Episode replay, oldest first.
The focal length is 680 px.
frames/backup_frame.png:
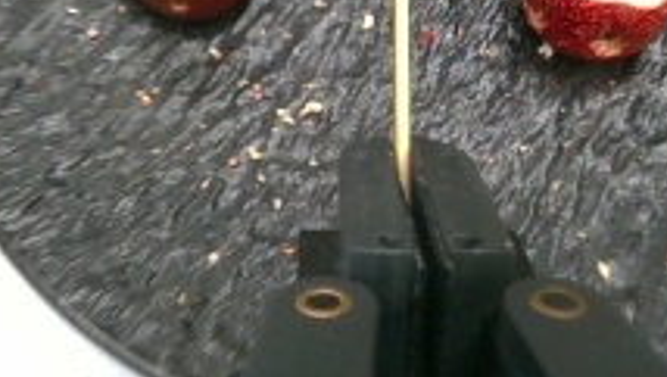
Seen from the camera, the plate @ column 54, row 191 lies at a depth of 125mm.
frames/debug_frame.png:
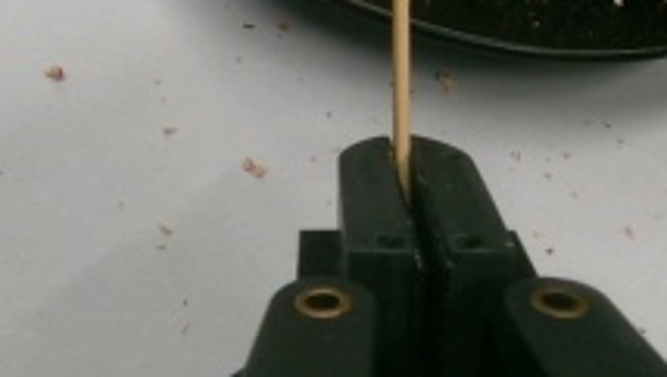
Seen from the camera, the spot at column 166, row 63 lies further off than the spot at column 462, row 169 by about 74mm.
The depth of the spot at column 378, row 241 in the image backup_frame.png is 80mm.
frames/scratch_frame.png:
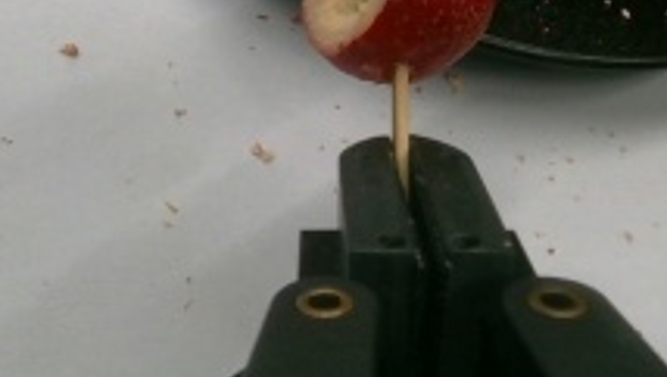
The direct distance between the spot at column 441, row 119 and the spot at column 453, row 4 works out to 87mm.
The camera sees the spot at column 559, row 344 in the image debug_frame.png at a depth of 65mm.
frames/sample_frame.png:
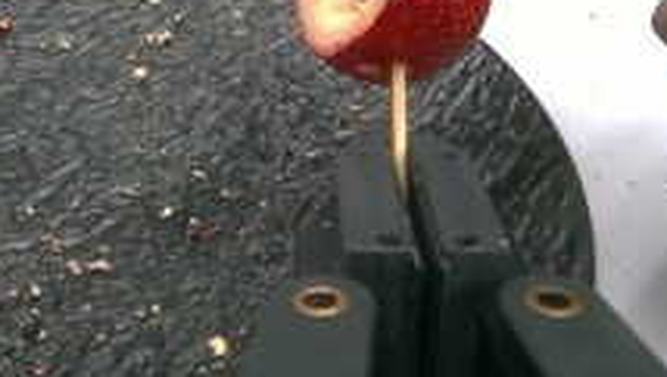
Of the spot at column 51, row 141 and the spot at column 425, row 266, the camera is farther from the spot at column 51, row 141.
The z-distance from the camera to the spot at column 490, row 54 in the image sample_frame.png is 234mm.
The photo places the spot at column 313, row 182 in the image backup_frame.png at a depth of 134mm.
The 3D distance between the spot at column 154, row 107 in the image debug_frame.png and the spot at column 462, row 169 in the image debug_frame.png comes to 91mm.
